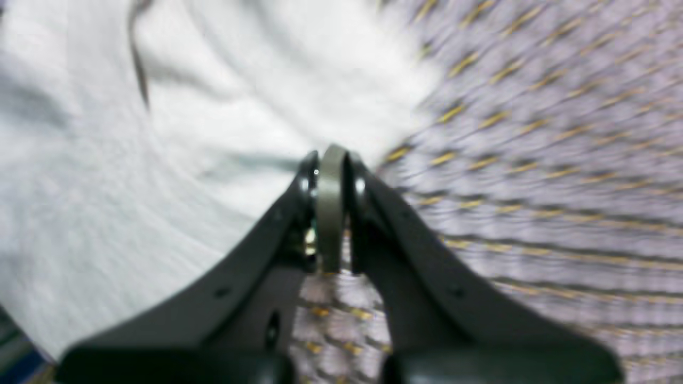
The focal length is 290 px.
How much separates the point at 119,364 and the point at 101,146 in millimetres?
165

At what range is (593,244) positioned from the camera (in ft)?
0.680

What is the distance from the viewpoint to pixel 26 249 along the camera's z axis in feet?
0.520

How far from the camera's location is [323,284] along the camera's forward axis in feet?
0.620

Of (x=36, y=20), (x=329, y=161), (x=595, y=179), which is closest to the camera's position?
(x=329, y=161)

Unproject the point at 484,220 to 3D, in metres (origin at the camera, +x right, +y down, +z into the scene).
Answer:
(0.095, 0.018, 0.195)

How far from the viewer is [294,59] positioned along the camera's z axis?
0.164 metres

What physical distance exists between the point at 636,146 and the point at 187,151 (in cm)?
29.0

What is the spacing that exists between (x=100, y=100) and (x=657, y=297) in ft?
1.324

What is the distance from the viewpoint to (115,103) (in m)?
0.157

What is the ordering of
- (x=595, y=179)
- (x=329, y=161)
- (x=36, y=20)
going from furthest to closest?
1. (x=595, y=179)
2. (x=36, y=20)
3. (x=329, y=161)

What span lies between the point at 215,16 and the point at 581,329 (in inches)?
12.80

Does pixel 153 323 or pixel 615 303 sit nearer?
pixel 153 323

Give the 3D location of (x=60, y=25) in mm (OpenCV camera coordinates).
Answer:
(-146, -87, 149)

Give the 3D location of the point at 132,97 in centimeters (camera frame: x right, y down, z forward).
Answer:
(-11.4, -5.1, 15.7)

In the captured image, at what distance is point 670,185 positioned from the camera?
8.09 inches

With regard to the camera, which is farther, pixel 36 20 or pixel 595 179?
pixel 595 179

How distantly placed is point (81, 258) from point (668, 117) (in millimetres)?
381

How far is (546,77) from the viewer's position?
182 mm

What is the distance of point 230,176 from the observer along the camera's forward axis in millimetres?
168

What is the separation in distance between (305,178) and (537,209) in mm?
177

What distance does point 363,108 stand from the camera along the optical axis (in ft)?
0.566
